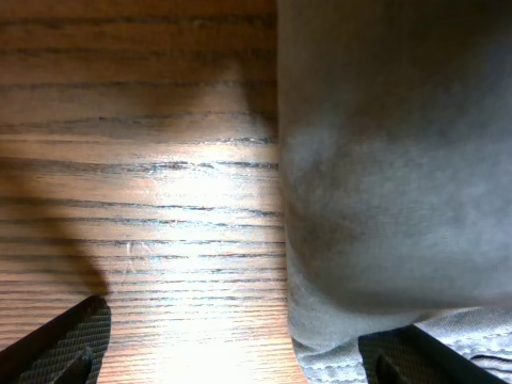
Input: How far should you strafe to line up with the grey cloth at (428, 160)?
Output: 3.5 centimeters right.
